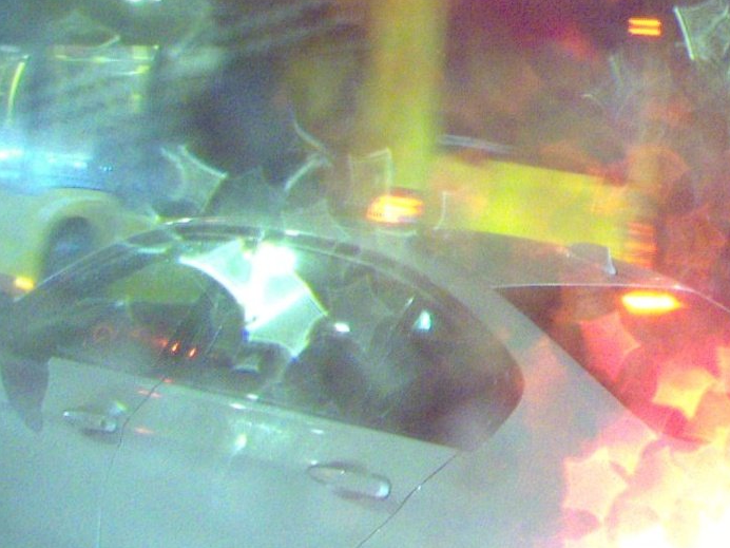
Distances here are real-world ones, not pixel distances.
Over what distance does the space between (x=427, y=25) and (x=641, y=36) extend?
1.87 meters

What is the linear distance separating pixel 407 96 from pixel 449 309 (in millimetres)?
3362

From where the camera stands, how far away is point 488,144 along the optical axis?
5.97m

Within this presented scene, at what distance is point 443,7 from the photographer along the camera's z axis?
5.66 meters

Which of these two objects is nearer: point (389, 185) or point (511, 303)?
point (511, 303)

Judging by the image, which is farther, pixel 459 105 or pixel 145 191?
pixel 145 191

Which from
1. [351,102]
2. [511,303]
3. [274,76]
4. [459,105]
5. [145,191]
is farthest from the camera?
[145,191]

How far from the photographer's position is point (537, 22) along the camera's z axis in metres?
6.02

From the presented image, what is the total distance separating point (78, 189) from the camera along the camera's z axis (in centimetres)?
854

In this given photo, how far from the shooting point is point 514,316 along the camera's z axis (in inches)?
96.7

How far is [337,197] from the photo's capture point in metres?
6.15

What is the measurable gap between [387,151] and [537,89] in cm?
101

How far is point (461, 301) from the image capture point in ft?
8.39

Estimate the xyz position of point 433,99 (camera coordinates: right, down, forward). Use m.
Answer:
(0.37, -0.90, 5.70)

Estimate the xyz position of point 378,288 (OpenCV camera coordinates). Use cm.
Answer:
(4, 4, 269)

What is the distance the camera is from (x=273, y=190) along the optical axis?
668 cm

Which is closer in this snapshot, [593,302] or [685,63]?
[593,302]

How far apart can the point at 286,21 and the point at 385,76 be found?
853mm

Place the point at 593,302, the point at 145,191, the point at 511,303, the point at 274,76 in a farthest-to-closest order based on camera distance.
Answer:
the point at 145,191
the point at 274,76
the point at 593,302
the point at 511,303

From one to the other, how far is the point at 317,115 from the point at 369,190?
0.83 meters

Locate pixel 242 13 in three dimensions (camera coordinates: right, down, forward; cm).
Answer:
(-75, -160, 696)

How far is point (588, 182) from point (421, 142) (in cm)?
137

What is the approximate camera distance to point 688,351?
9.19 feet
